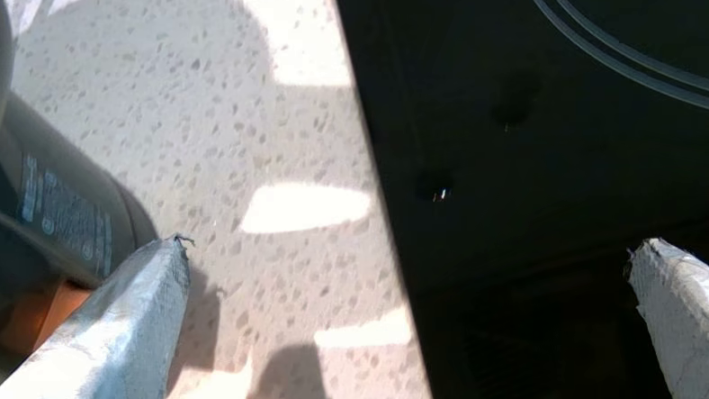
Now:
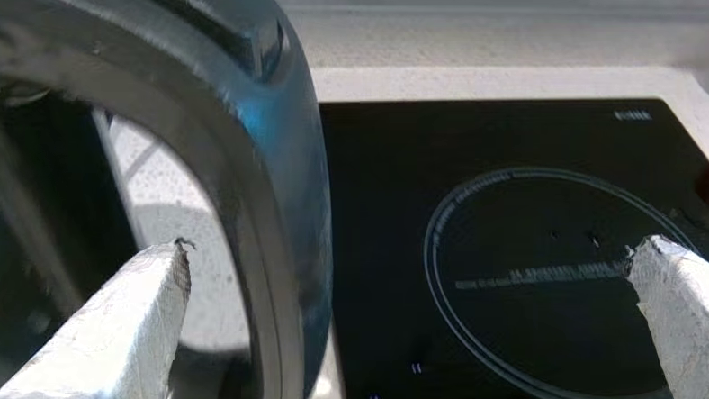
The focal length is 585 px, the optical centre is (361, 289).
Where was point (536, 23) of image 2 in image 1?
out of view
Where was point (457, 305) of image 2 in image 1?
[588, 6]
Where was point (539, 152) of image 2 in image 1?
out of view
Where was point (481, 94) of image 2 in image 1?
out of view
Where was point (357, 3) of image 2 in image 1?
out of view
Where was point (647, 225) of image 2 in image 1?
out of view
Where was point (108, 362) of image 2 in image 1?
on the gripper
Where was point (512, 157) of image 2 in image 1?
out of view
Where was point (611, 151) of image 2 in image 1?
out of view
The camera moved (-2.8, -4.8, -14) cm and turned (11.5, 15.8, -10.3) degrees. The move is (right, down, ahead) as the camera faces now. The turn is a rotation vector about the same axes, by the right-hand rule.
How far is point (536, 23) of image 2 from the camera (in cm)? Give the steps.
Same point in image 1: out of view, so can't triangulate
Estimated depth ≈ 49.8 cm
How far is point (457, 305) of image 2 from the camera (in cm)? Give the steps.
Same point in image 1: (588, 6)
Lens distortion: small
Corrected for the turn = (588, 6) rotated by (-11.5, -15.8, 10.3) degrees = (439, 179)
Shift in y = 179 − 305 = -126 px
Pixels from centre = 179 − 289 = -110 px
Depth = (focal length × move down − pixels from centre × move ahead) ÷ shift = (585 × (-4.8) − (-110) × (-14)) ÷ (-126) = (-2808 − 1540) ÷ (-126) = -4348 ÷ (-126) = 34.5 cm
